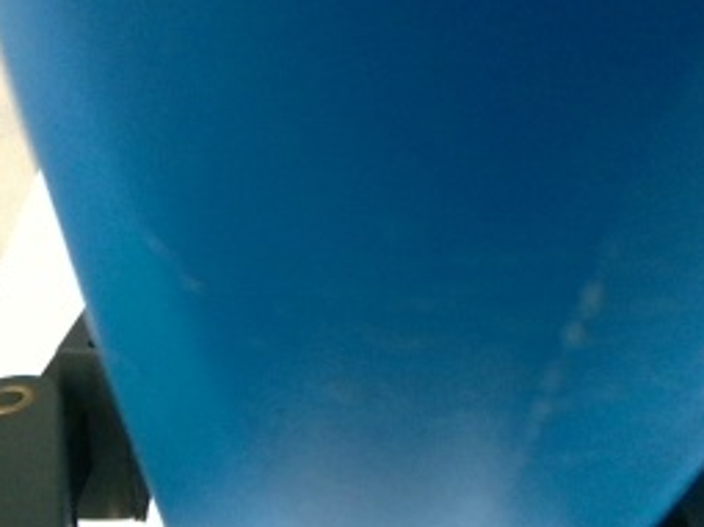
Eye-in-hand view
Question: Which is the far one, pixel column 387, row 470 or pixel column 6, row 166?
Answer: Pixel column 6, row 166.

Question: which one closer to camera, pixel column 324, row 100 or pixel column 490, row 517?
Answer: Pixel column 324, row 100.

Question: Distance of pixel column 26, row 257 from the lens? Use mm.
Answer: 324 millimetres.

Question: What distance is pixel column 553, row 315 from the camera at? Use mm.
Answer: 47 millimetres.

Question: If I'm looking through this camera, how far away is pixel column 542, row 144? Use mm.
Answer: 38 millimetres.

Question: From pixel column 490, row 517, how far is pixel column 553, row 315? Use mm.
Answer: 29 millimetres.

